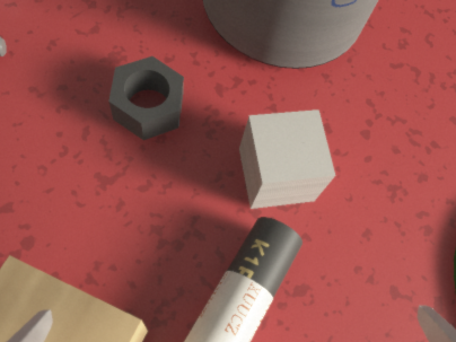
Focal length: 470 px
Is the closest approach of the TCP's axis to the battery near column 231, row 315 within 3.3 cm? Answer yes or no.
Yes.
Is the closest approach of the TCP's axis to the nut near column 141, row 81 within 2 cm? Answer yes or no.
No.
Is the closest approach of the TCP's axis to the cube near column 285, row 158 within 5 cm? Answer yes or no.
Yes.
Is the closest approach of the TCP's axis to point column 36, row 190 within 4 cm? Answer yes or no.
No.
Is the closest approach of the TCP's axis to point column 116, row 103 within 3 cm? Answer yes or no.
No.
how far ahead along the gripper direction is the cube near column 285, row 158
0.062 m forward.
